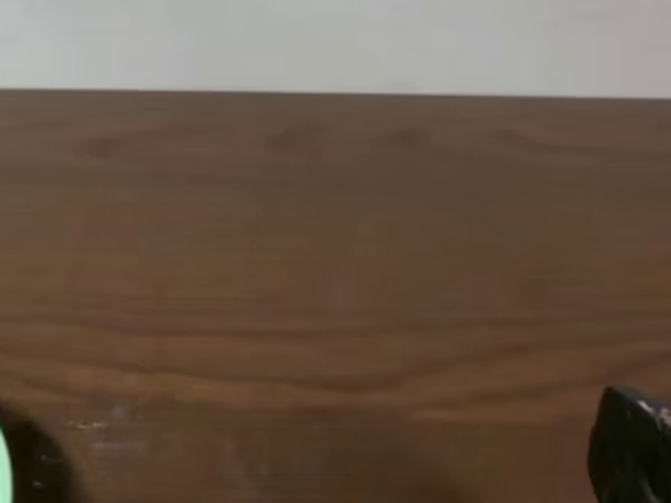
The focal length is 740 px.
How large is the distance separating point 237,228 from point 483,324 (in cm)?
14.6

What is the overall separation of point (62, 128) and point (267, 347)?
27.8 centimetres

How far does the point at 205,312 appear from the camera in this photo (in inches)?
14.59

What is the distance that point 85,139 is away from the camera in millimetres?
514

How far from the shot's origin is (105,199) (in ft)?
1.476

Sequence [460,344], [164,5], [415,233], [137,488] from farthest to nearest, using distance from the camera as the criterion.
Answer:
[164,5]
[415,233]
[460,344]
[137,488]

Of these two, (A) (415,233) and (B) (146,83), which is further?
(B) (146,83)

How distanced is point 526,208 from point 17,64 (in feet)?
1.298

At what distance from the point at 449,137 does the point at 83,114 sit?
27.6 centimetres

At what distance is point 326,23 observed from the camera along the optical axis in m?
0.557

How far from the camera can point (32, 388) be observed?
31.9 centimetres

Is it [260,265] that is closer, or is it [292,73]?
[260,265]

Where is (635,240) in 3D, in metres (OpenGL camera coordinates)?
(0.168, 0.008, -0.456)

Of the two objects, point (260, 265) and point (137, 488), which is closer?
point (137, 488)

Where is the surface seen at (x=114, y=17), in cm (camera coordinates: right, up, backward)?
(-16.8, 18.0, -53.6)

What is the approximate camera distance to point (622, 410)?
0.321 ft

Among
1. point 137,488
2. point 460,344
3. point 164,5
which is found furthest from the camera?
point 164,5

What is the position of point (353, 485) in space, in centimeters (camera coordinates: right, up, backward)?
(0.5, -8.9, -29.7)

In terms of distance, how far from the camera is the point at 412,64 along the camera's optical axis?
582 millimetres

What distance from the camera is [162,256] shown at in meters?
0.407

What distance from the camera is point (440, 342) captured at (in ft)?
1.212

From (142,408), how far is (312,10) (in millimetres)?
347

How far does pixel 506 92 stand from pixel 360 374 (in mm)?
336
